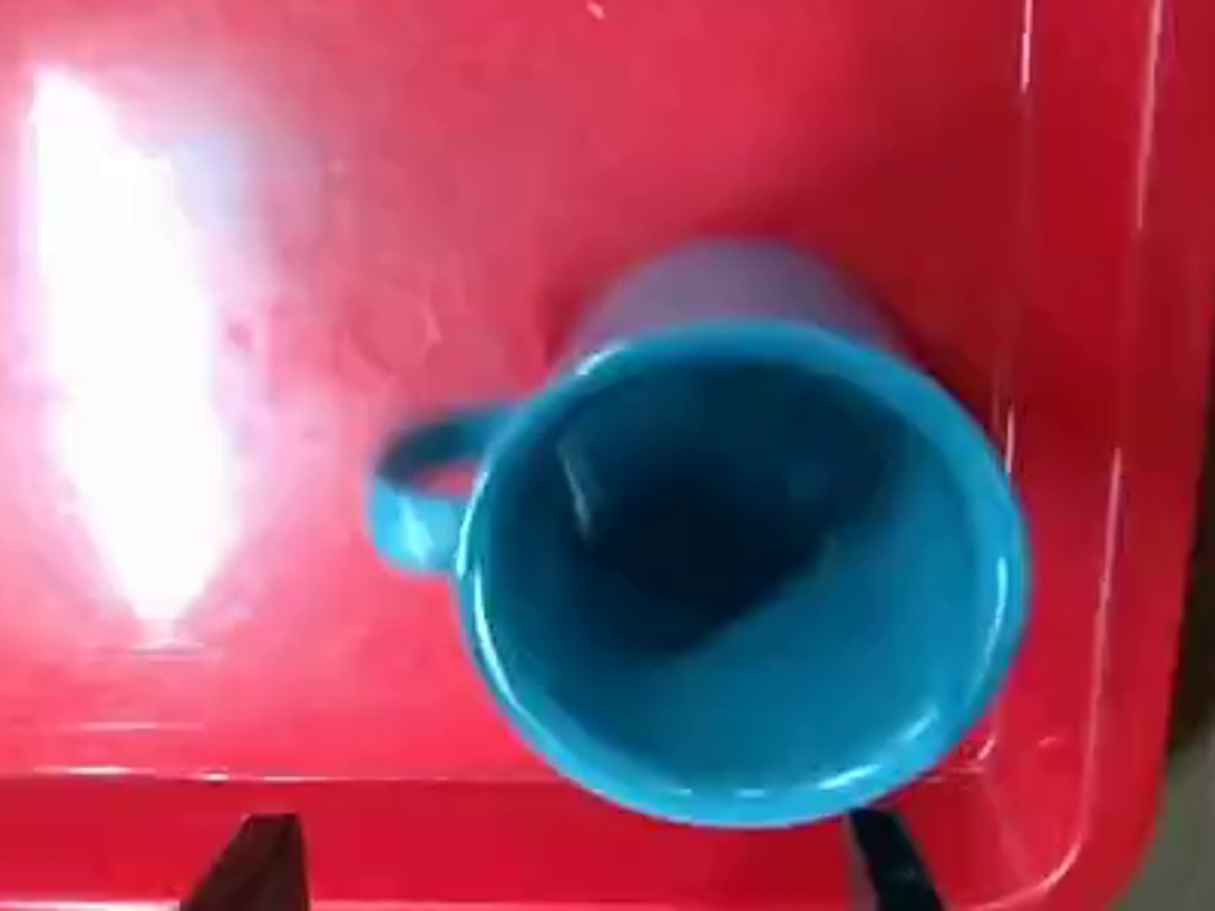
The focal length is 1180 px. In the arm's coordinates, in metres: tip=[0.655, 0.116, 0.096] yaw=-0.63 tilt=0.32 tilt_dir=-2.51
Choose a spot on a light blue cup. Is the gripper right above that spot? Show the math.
Light blue cup: at (735, 552)
Spot straight below the gripper: (621, 655)
Offset right in the picture ≈ 0.018 m
Offset up in the picture ≈ -0.001 m
Picture right, in the arm's axes = (cos(yaw), sin(yaw)) = (cos(-0.63), sin(-0.63)) = (0.808, -0.589)
Picture up, in the arm's axes = (-sin(yaw), cos(yaw)) = (0.589, 0.808)
Move = offset right × picture right + offset up × picture up = 0.018 × (0.808, -0.589) + (-0.001) × (0.589, 0.808) = (0.014, -0.011) m
New position = tip + move = (0.655, 0.116) + (0.014, -0.011) = (0.669, 0.105) m
Distance to move = √(0.014² + (-0.011)²) = 0.018 m
Lined up (within 0.02 m)? 0.018 < 0.02, so yes
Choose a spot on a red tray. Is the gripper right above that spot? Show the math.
Red tray: at (187, 86)
Spot straight below the gripper: (621, 655)
Offset right in the picture ≈ -0.080 m
Offset up in the picture ≈ 0.085 m
Picture right, in the arm's axes = (cos(yaw), sin(yaw)) = (cos(-0.63), sin(-0.63)) = (0.808, -0.589)
Picture up, in the arm's axes = (-sin(yaw), cos(yaw)) = (0.589, 0.808)
Move = offset right × picture right + offset up × picture up = -0.080 × (0.808, -0.589) + 0.085 × (0.589, 0.808) = (-0.015, 0.116) m
New position = tip + move = (0.655, 0.116) + (-0.015, 0.116) = (0.640, 0.232) m
Distance to move = √((-0.015)² + 0.116²) = 0.117 m
Lined up (within 0.02 m)? 0.117 ≥ 0.02, so no
